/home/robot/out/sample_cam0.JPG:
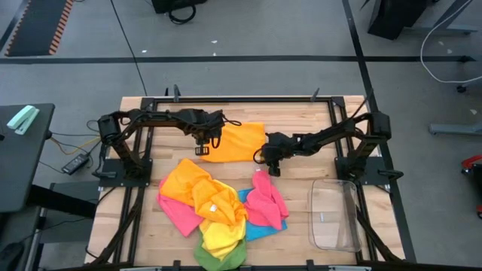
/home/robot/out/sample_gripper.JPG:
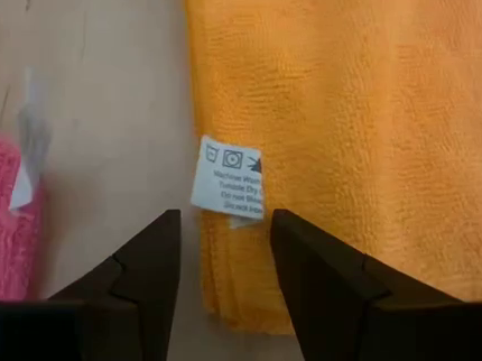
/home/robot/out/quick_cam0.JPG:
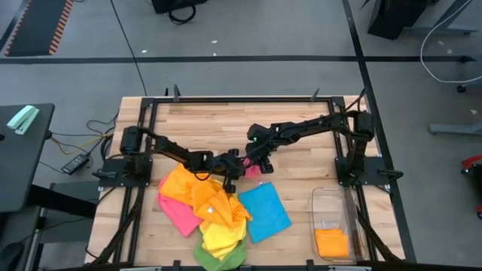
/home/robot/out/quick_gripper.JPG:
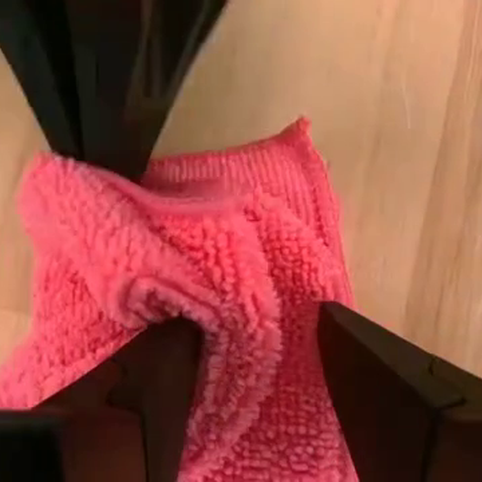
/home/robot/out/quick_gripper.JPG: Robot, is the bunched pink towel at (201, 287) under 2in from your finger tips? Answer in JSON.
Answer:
{"value": true}
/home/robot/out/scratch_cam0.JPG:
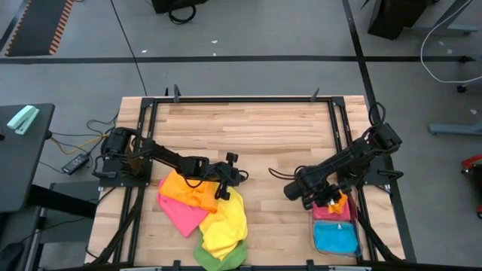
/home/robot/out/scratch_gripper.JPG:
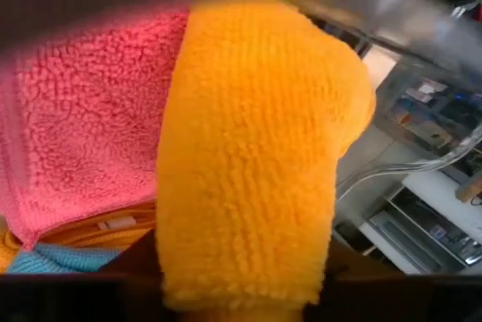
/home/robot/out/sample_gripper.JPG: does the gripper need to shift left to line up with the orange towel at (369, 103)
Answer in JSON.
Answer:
{"value": false}
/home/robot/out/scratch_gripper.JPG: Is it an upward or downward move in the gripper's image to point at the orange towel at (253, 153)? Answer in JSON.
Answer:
{"value": "up"}
